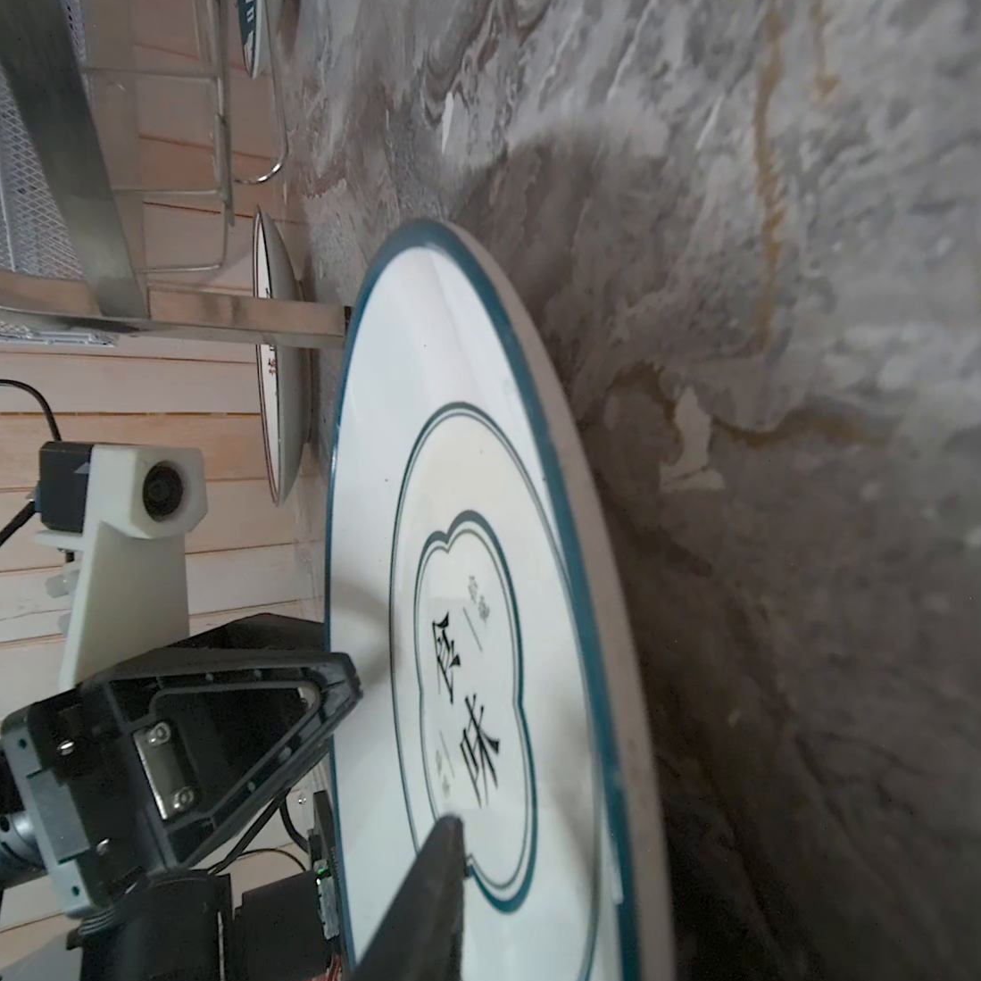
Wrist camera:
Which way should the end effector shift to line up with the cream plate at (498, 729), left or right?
left

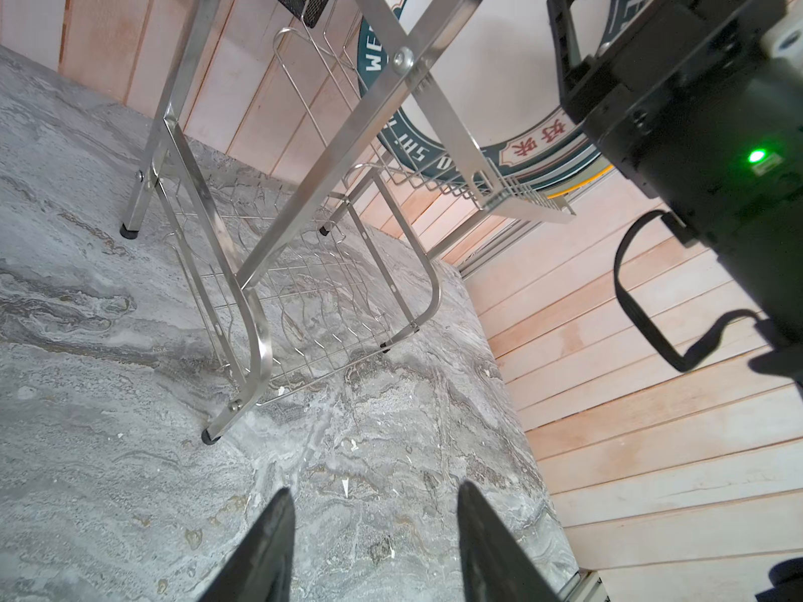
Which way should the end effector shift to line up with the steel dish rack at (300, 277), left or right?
left

